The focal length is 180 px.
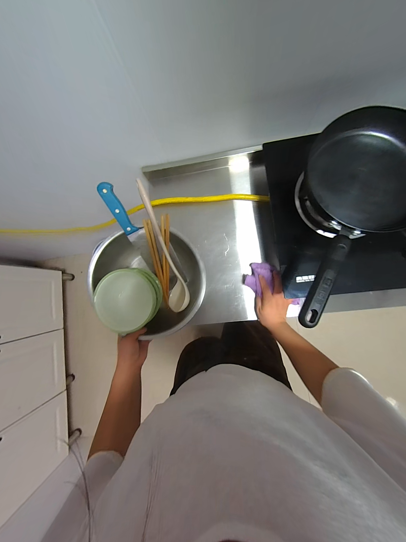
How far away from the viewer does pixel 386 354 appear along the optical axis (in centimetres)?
129.6

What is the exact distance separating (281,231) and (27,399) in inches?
61.04

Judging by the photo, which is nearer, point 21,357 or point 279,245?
point 279,245

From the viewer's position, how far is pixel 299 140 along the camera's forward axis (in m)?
0.413

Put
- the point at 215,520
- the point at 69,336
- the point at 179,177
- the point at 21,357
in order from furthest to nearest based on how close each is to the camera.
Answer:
the point at 69,336
the point at 21,357
the point at 179,177
the point at 215,520

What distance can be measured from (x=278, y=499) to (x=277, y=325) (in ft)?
1.120

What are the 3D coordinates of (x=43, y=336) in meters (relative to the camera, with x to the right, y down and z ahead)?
(-0.993, 0.404, 1.143)

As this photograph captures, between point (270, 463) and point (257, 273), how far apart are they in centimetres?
39.1

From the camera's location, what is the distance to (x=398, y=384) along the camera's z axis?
126.4 centimetres

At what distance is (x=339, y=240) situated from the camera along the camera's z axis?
0.323 m

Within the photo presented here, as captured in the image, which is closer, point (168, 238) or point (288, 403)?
point (288, 403)

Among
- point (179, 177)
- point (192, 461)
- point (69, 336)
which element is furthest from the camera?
point (69, 336)

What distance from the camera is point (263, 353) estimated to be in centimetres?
50.6

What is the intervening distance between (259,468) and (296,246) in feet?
1.417

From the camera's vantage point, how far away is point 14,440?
0.955 meters

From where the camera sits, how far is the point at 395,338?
1253mm

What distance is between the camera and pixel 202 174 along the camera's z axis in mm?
884

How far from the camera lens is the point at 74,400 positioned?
1.431m

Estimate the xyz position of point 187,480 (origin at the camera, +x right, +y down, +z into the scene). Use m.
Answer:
(-0.015, 0.198, 0.174)

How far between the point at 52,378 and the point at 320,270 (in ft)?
5.261

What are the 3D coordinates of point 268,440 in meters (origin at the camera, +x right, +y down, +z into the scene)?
(0.067, 0.173, 0.188)

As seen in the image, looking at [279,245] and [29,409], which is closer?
[279,245]

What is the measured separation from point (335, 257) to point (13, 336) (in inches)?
58.30
